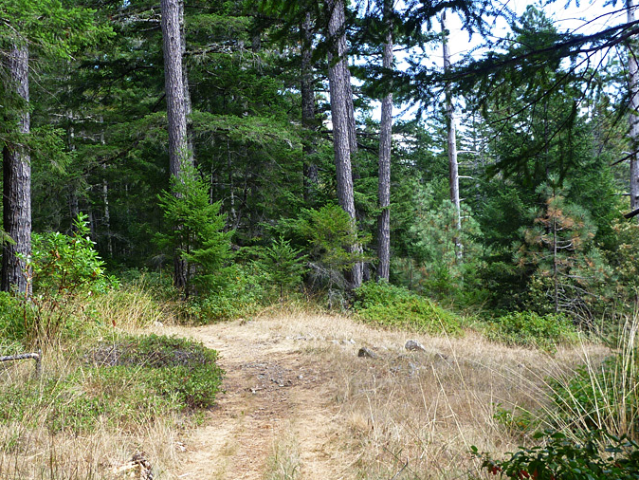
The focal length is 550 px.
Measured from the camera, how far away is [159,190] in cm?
1627

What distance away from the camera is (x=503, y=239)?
1586cm

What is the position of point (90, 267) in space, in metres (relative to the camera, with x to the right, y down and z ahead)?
(-3.58, 0.43, 8.22)

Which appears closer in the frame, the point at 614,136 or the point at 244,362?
the point at 614,136

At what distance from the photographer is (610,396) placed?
14.0ft

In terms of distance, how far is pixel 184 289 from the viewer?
1268 cm

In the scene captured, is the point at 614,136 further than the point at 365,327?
No

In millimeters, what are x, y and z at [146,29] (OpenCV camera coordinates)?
(-4718, -5691, 14854)

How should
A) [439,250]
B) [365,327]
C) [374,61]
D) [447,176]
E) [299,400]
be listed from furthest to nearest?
[447,176], [439,250], [374,61], [365,327], [299,400]

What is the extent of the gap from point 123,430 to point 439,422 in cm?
268

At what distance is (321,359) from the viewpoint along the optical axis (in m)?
7.82

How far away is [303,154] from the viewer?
686 inches

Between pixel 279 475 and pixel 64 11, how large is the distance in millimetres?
6696

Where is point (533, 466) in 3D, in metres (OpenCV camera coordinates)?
(1.01, 1.09, 2.75)

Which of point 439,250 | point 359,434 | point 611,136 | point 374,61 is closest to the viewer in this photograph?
point 611,136

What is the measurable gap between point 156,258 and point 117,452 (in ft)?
35.6

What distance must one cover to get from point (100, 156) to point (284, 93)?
8.30 meters

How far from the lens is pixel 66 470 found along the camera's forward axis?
11.0 ft

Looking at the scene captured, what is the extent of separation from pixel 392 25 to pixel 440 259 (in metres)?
15.1

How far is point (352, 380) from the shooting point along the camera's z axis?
629 cm

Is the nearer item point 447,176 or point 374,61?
point 374,61

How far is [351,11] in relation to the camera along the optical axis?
14.2 ft

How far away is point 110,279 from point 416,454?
7.69 m
